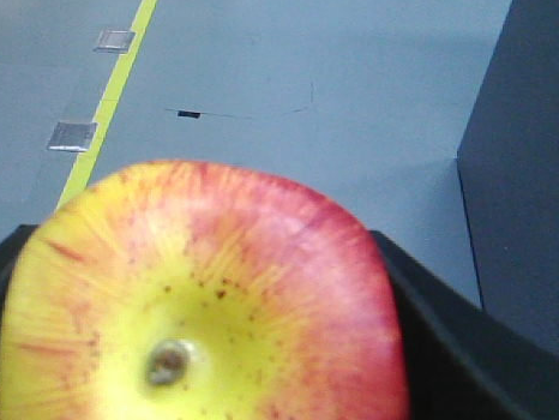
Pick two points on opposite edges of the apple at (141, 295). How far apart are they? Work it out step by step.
True size ≈ 6.0 cm
Edges: (6, 295), (392, 295)
Size in the image = 392 - 6 = 386 px
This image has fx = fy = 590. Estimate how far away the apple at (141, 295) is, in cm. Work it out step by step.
Distance from the camera = focal length · true size / size in the image = 590 · 6.0 / 386 = 9.2 cm
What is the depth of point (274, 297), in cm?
9.1
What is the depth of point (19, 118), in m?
1.775
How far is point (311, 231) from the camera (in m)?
0.096
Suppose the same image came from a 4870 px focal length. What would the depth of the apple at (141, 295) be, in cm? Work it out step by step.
Distance from the camera = focal length · true size / size in the image = 4870 · 6.0 / 386 = 75.7 cm
